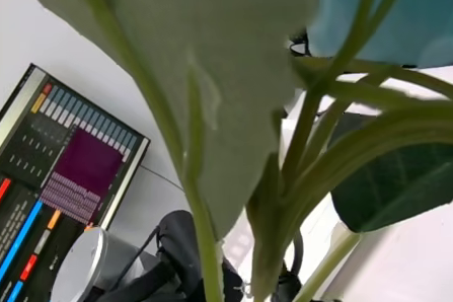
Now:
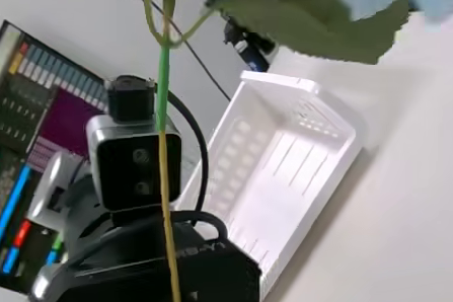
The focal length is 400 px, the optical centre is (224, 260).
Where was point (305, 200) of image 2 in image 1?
[325, 249]
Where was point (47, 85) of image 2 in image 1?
[66, 124]
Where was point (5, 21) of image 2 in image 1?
[32, 64]
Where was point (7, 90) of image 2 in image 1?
[27, 128]
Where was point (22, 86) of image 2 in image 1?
[42, 125]
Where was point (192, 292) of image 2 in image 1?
moved
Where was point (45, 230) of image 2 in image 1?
[52, 265]
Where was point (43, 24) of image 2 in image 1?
[67, 68]
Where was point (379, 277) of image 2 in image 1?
out of view
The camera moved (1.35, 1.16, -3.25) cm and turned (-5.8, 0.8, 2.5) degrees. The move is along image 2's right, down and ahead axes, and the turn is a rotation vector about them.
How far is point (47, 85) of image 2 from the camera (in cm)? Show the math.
Match in image 1: (66, 124)
Lens distortion: small
Without the rotation = (66, 124) rotated by (5.8, -0.8, -2.5) degrees = (46, 84)
Disparity in x = 46 − 47 = -1 px, too small to triangulate
Depth by eye ≈ 187.7 cm
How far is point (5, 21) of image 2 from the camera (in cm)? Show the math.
Match in image 1: (32, 64)
Lens distortion: small
Without the rotation = (32, 64) rotated by (5.8, -0.8, -2.5) degrees = (4, 19)
Disparity in y = 19 − 21 = -2 px, too small to triangulate
Depth by eye ≈ 178.9 cm
